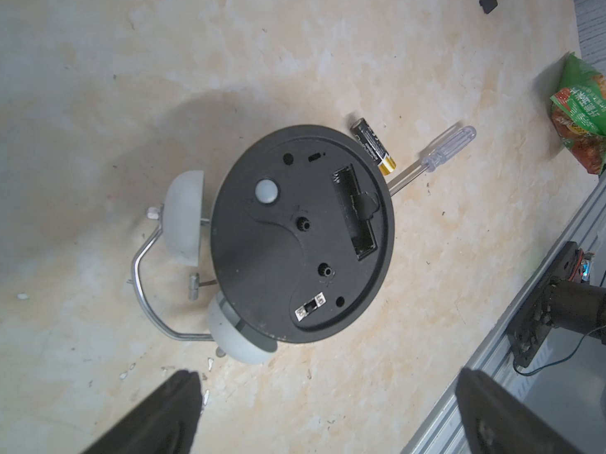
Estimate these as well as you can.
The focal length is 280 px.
Suppose the battery at (362, 131) were placed in the small green snack packet at (585, 117)'s spot. Would it appear larger in the camera image than it does now?
no
With two side-by-side cameras at this spot, which would have the smaller pixel offset between views: the battery at (362, 131) or the small green snack packet at (585, 117)?
the small green snack packet
Sweeping the gripper from the image's left edge toward its right edge, which object does it meet first, the small green snack packet at (585, 117) or the battery at (362, 131)?
the battery
If someone meant to list the small green snack packet at (585, 117) and the battery at (362, 131) from left to right but mistakenly went right to left, which would they name first, the battery at (362, 131) or the small green snack packet at (585, 117)?
the small green snack packet
